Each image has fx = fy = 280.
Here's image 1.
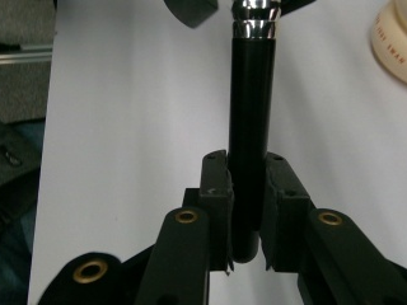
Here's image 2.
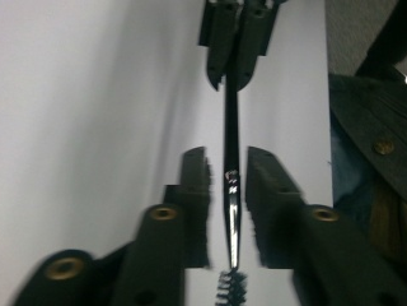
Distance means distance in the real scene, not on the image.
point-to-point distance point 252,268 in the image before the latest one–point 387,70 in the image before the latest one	19.4 centimetres
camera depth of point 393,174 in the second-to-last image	17.5 centimetres
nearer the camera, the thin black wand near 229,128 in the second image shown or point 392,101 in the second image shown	the thin black wand near 229,128 in the second image shown
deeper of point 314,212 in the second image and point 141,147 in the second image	point 141,147 in the second image
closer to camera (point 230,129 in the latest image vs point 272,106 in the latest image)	point 230,129 in the latest image
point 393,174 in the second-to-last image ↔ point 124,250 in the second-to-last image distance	17.4 centimetres
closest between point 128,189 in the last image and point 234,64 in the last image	point 234,64 in the last image
